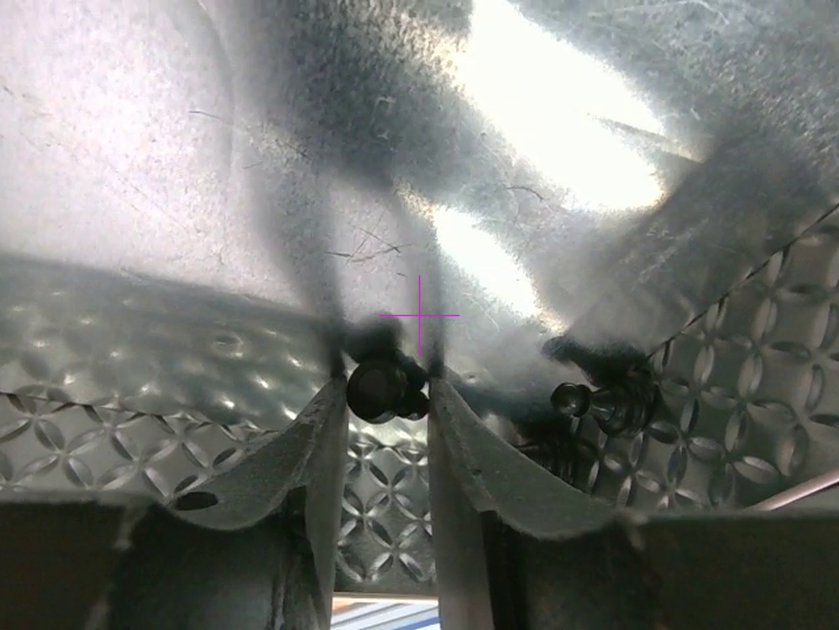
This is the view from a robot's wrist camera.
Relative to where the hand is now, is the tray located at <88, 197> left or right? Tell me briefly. Going by the photo, left.
